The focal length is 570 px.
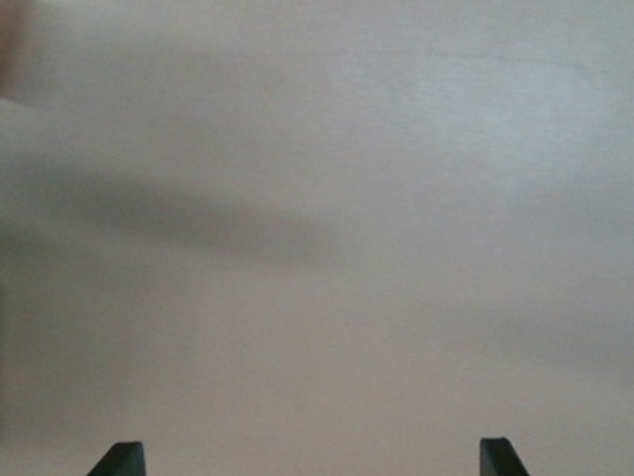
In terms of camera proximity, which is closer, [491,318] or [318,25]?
[318,25]

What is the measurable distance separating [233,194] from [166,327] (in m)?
0.10

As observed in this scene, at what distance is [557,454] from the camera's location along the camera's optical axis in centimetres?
42.3

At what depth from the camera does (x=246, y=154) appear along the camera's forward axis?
357 millimetres

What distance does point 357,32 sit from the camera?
0.34 meters

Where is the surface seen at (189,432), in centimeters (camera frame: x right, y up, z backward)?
(-9.1, -14.0, -41.0)

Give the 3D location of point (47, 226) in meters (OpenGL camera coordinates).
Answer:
(-0.170, 0.007, -0.367)

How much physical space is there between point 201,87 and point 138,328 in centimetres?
16.5

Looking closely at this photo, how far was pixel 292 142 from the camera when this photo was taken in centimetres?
35.5

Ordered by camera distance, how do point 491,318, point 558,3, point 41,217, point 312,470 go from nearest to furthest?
point 558,3
point 41,217
point 491,318
point 312,470

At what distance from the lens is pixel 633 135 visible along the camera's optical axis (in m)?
0.36

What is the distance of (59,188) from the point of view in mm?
361

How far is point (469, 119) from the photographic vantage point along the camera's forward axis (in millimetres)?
352

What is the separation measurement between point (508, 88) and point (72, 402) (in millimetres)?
360

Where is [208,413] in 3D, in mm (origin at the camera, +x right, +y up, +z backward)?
(-76, -125, -406)

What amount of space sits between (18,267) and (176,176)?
0.12 metres

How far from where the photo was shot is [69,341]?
389mm

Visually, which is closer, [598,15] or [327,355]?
[598,15]

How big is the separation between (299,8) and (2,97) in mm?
184

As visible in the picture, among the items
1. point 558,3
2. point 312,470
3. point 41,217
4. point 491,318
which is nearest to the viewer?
point 558,3

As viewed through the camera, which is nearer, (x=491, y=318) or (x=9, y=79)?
(x=9, y=79)

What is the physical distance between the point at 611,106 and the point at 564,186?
0.06 m

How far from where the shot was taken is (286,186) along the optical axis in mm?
362
